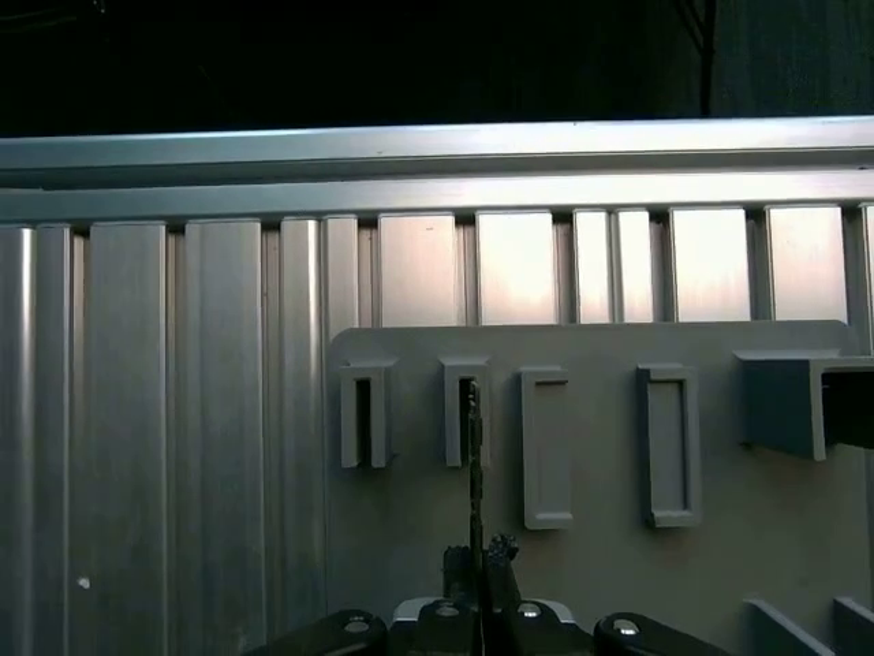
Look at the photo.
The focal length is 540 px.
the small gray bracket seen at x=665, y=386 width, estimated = 2.0 centimeters.
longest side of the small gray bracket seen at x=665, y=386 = 5.9 centimeters.
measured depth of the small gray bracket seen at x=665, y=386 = 20.1 centimeters.
